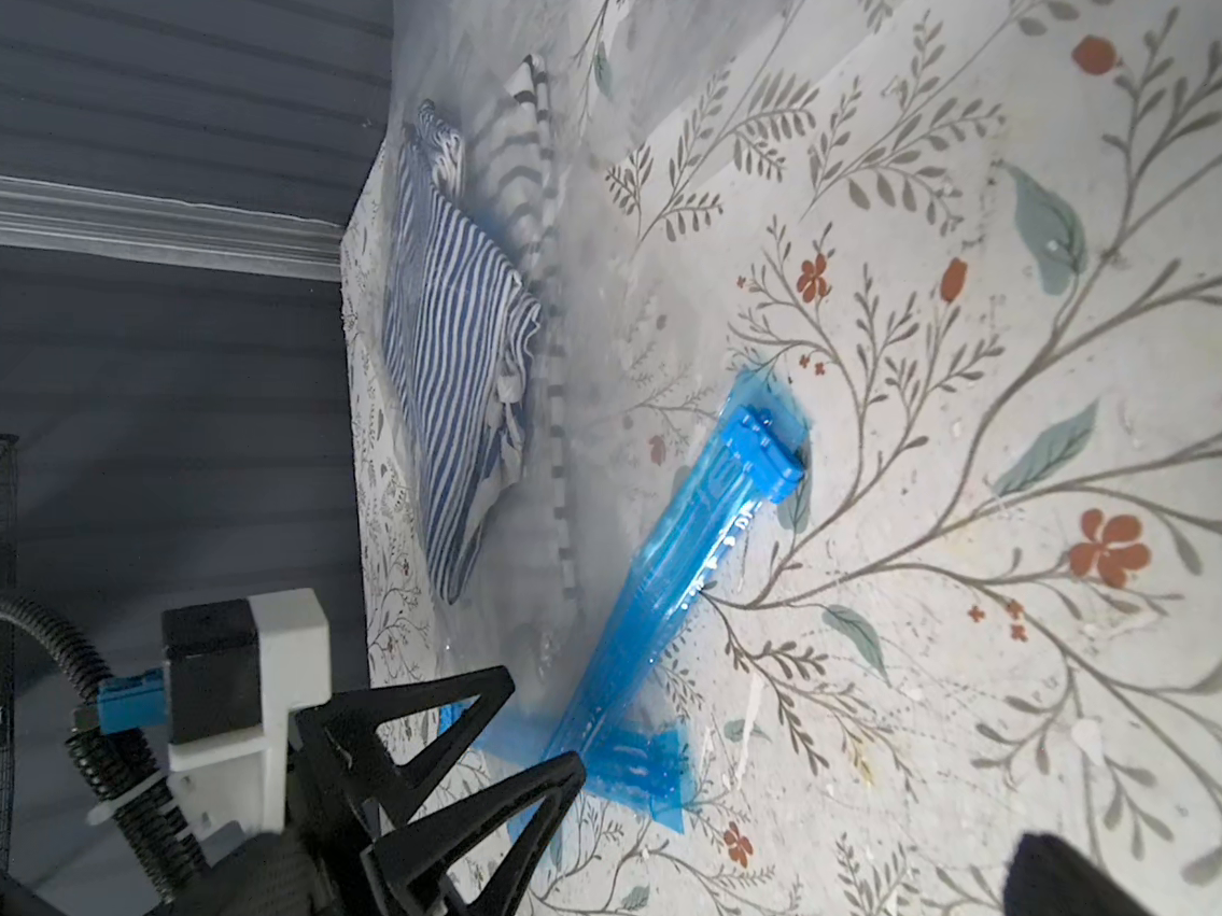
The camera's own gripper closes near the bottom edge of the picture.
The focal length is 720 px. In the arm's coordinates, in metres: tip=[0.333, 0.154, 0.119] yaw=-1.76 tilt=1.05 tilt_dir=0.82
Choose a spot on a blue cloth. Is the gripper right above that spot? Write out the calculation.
Blue cloth: pixel (460, 307)
Spot straight below the gripper: (1085, 724)
Gap right in the picture ~ -0.374 m
Gap up in the picture ~ 0.150 m
Picture right, in the arm's axes = (cos(yaw), sin(yaw)) = (cos(-1.76), sin(-1.76)) = (-0.188, -0.982)
Picture up, in the arm's axes = (-sin(yaw), cos(yaw)) = (0.982, -0.188)
Move = gap right * picture right + gap up * picture up = -0.374 * (-0.188, -0.982) + 0.150 * (0.982, -0.188) = (0.218, 0.339) m
Target = tip + move = (0.333, 0.154) + (0.218, 0.339) = (0.551, 0.493) m
Length of the move = sqrt(0.218**2 + 0.339**2) = 0.403 m
Lined up (within 0.02 m)? 0.403 >= 0.02, so no
